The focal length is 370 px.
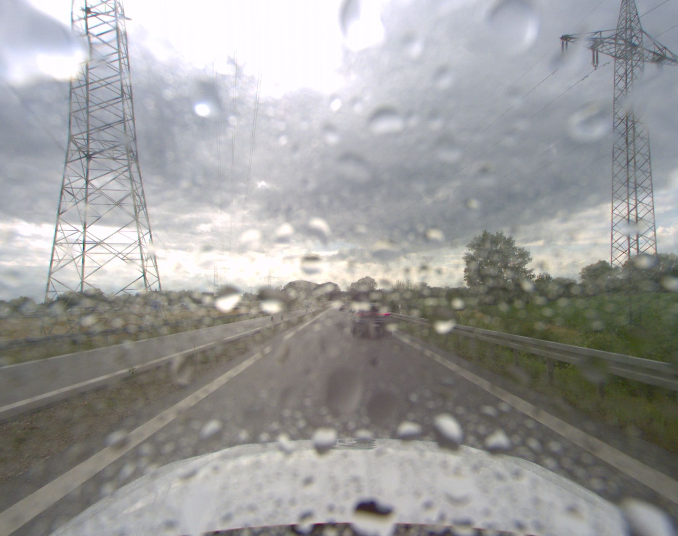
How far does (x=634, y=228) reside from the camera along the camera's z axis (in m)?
30.5

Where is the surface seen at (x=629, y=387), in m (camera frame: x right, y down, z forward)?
(5.09, 2.09, 6.28)

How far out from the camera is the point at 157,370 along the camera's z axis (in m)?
9.06

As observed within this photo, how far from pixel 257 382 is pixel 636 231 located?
37.6 metres

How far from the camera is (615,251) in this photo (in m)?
32.0

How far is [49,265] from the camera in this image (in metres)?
36.5

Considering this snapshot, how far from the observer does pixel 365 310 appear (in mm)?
15208

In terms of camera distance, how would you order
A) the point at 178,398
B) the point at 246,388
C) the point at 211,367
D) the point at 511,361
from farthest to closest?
the point at 211,367 → the point at 511,361 → the point at 246,388 → the point at 178,398

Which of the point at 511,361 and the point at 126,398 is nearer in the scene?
the point at 126,398

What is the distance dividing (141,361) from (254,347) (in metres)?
3.67

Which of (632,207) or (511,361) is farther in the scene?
(632,207)

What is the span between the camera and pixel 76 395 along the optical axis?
21.2 ft

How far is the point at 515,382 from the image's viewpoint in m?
6.55

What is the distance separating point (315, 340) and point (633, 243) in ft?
108

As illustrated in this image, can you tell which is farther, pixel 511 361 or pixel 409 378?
pixel 511 361

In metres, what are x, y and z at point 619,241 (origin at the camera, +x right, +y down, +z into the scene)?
(24.18, -2.15, 32.04)

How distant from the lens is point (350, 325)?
49.5 ft

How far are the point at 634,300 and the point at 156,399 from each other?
129ft

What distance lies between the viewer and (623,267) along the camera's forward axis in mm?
31206

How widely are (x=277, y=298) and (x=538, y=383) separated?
17888 mm

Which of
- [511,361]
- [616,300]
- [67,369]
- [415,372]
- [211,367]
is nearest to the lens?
[415,372]

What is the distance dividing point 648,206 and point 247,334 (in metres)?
33.4

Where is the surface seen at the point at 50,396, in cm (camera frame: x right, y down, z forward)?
(-520, 229, 643)
